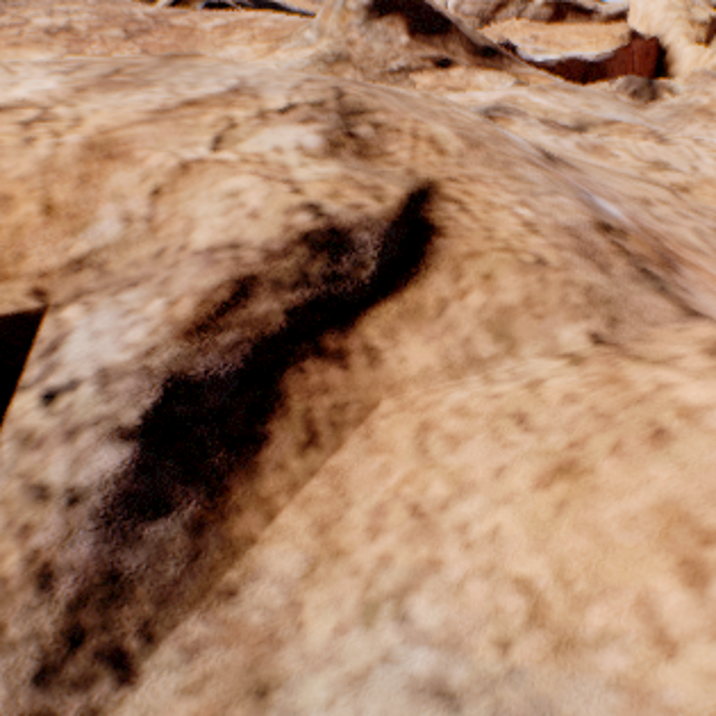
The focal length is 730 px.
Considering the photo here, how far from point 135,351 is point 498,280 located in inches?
88.5

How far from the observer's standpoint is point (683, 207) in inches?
293

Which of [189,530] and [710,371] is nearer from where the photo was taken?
[710,371]

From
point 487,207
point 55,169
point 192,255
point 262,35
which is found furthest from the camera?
point 262,35

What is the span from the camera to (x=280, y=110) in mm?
6491

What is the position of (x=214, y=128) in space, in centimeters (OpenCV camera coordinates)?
(-110, -185, 623)

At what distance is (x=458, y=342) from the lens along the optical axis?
4.52 meters

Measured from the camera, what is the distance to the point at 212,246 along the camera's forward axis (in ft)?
16.6

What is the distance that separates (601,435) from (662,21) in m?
47.9

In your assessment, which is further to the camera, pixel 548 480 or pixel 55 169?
pixel 55 169

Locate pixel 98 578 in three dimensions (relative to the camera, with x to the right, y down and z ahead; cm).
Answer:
(-121, 107, 376)

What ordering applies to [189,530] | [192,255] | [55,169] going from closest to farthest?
1. [189,530]
2. [192,255]
3. [55,169]

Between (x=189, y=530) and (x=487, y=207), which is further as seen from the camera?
(x=487, y=207)

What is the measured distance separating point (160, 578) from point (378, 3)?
21.0 meters

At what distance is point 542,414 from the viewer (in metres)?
3.71

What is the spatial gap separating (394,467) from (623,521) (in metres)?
1.35

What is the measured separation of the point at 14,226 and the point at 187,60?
3917 mm

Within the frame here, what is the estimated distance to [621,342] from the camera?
4323 mm

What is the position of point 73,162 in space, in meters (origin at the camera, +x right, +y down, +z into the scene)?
(-2.02, -1.42, 5.83)

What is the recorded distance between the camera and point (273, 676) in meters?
3.52

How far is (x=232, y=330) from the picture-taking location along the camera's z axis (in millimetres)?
4486

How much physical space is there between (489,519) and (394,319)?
5.40 feet

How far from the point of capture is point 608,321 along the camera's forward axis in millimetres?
4507
